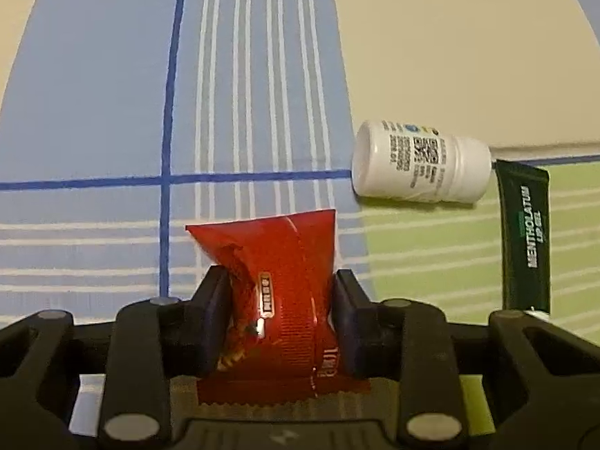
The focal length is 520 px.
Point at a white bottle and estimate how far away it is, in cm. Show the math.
Pixel: (406, 162)
Edge pixels: (418, 201), (425, 127)
Size in pixels = √((425 - 418)² + (201 - 127)²) = 74 px
True size ≈ 2.6 cm
Distance from the camera = focal length · true size / size in pixels = 520 · 2.6 / 74 = 18.3 cm
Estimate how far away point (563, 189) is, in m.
0.192
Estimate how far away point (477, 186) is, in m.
0.175
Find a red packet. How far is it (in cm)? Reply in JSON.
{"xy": [280, 353], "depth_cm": 13.1}
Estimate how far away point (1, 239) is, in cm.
16.9
